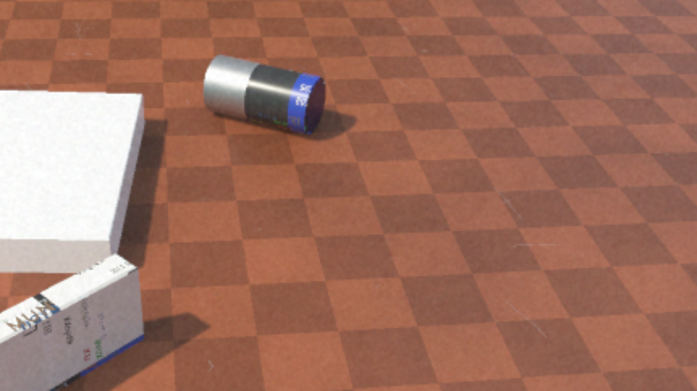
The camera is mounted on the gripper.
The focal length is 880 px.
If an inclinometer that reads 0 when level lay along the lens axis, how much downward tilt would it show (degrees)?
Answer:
Approximately 32 deg
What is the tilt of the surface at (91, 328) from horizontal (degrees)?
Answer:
Approximately 90 deg
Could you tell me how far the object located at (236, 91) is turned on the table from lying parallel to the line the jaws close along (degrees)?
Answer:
Approximately 21 deg
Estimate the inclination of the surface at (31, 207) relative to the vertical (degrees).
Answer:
Approximately 90 deg
